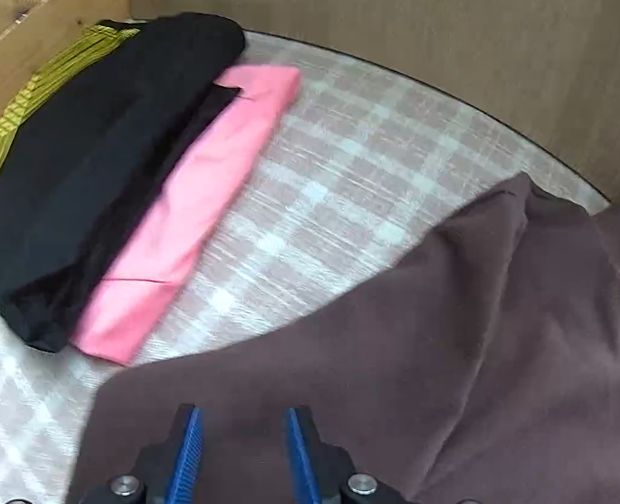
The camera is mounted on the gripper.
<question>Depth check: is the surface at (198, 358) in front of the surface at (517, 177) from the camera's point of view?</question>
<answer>Yes</answer>
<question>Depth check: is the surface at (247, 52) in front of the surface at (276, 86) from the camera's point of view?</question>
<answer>No</answer>
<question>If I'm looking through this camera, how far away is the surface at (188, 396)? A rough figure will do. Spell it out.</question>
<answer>Sixteen centimetres</answer>
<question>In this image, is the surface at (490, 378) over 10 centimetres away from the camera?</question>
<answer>Yes</answer>
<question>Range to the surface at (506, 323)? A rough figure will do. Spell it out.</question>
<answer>Seventeen centimetres</answer>
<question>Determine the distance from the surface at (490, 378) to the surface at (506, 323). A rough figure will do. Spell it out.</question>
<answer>Three centimetres</answer>
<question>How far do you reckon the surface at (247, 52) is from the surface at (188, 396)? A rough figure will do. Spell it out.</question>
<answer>Twenty-seven centimetres</answer>
